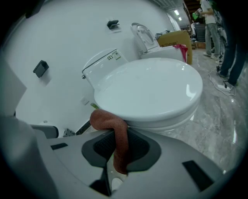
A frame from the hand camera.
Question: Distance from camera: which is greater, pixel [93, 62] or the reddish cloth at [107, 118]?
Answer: Pixel [93, 62].

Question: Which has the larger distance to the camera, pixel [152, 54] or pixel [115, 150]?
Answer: Pixel [152, 54].

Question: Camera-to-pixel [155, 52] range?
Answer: Approx. 58.1 cm.

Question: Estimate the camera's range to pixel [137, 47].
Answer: Approx. 83.9 cm.

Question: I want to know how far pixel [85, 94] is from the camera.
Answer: Approx. 69.0 cm.

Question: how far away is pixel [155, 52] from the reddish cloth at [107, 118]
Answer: Approx. 90.4 cm.

